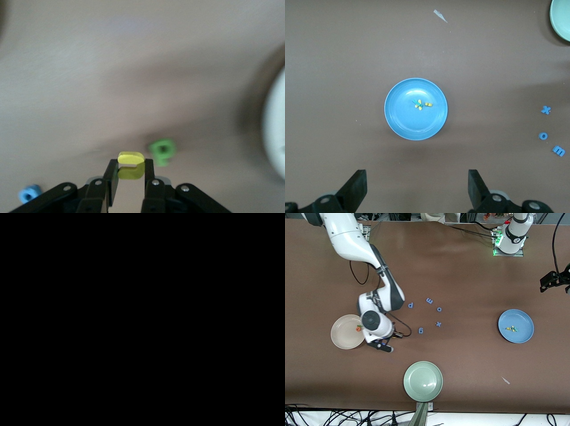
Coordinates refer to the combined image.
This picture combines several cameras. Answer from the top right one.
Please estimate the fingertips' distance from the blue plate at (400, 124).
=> about 404 millimetres
